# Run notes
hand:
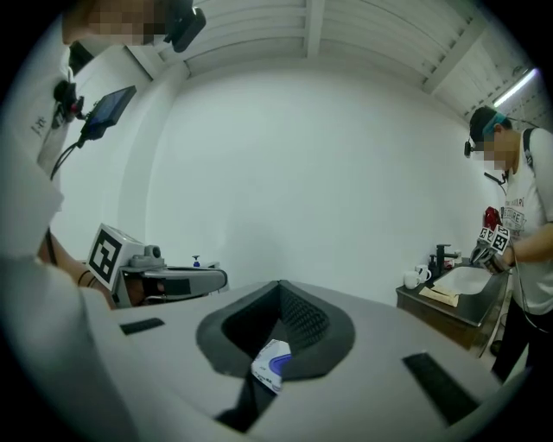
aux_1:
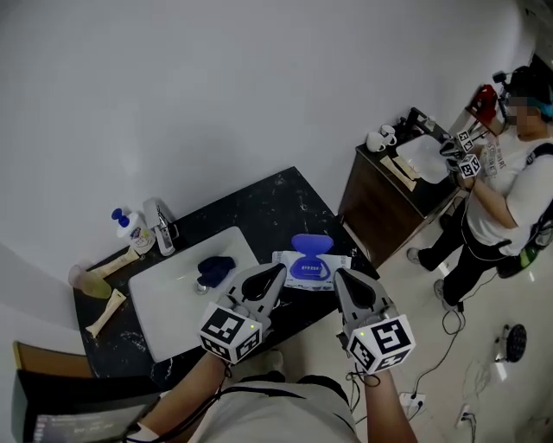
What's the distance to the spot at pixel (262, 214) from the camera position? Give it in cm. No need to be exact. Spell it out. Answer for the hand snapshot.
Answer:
Sixty-one centimetres
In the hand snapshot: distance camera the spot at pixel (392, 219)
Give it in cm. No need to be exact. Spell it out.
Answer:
Fifty-seven centimetres
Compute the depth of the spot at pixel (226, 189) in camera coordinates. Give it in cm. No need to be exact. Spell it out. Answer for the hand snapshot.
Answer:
Sixty-three centimetres
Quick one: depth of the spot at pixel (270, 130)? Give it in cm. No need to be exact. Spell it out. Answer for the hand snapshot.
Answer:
Sixty-seven centimetres
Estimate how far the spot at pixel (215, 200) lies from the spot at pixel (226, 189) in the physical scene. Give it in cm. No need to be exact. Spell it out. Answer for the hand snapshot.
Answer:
Eight centimetres
